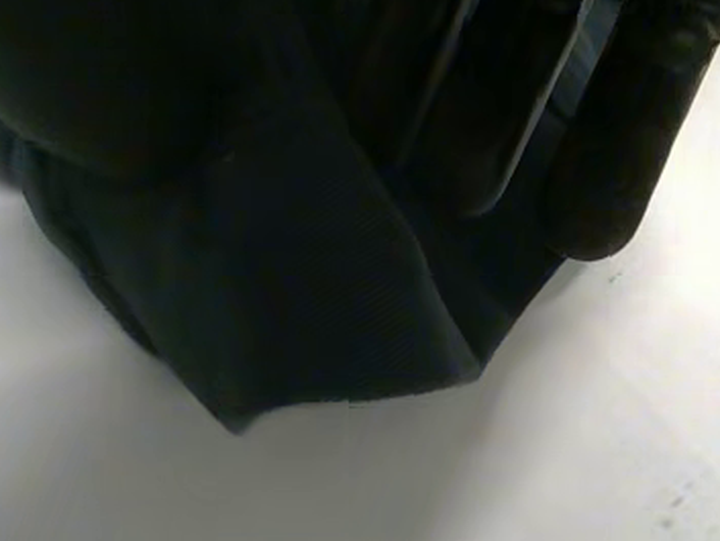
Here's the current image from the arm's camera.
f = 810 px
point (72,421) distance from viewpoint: 9.3 inches
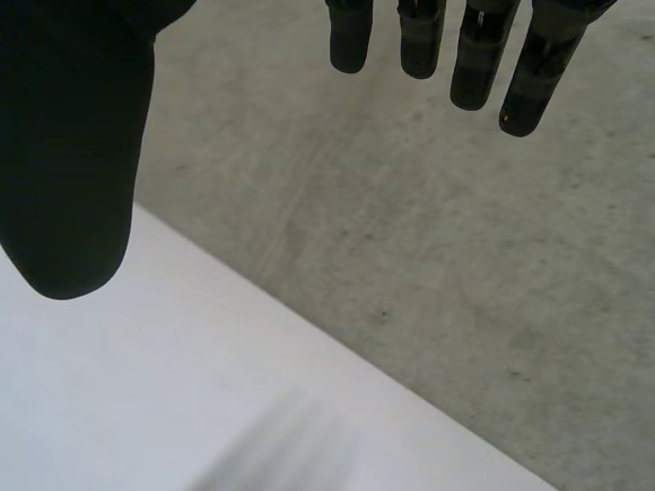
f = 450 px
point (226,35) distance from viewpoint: 28.1 inches
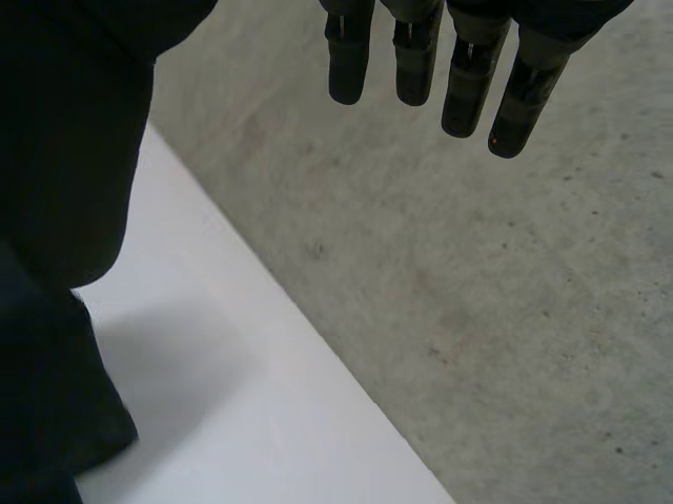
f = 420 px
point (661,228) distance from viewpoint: 18.8 inches
